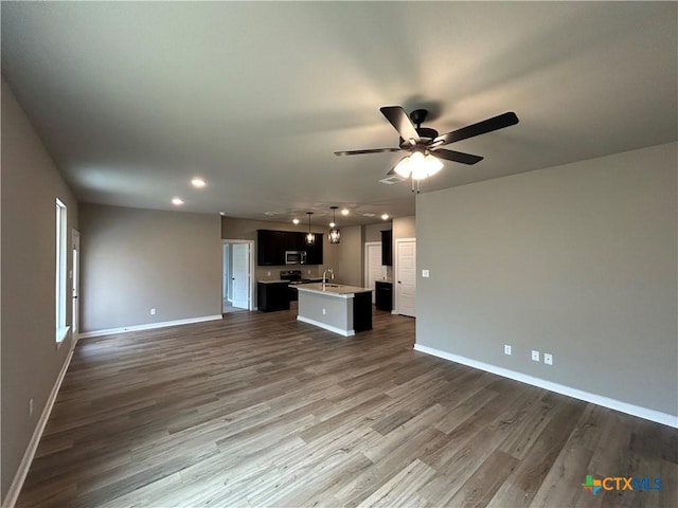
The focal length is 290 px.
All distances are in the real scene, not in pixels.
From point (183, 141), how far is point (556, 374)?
464 centimetres

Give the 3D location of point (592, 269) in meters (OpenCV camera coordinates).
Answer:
(2.70, 0.16, 3.09)

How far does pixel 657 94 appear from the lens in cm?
189

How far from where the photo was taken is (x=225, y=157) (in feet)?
10.0

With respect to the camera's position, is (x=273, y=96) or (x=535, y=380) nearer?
(x=273, y=96)

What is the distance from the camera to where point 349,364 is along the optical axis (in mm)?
4121

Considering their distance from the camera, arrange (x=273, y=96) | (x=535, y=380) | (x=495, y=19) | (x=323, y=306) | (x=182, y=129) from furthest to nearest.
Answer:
1. (x=323, y=306)
2. (x=535, y=380)
3. (x=182, y=129)
4. (x=273, y=96)
5. (x=495, y=19)

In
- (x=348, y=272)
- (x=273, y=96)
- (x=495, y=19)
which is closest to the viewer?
(x=495, y=19)

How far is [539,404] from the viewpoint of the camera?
9.95 ft

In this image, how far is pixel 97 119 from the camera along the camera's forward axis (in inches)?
87.0

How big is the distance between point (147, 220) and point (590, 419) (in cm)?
769

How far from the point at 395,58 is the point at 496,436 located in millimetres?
2964

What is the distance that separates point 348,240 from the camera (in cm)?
966

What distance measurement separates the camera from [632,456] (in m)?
2.26

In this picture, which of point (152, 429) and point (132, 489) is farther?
point (152, 429)

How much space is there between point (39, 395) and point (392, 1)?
390 cm

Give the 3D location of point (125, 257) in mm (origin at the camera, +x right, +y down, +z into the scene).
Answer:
(-4376, 76, 5953)

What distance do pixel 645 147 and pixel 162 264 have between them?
779 cm

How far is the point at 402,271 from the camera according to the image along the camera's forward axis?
7656mm

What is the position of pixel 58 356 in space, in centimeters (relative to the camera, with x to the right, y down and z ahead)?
(-338, 123, 350)

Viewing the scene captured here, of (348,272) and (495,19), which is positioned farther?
(348,272)

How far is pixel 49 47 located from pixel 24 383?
2.29 meters

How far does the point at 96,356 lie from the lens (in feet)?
14.8
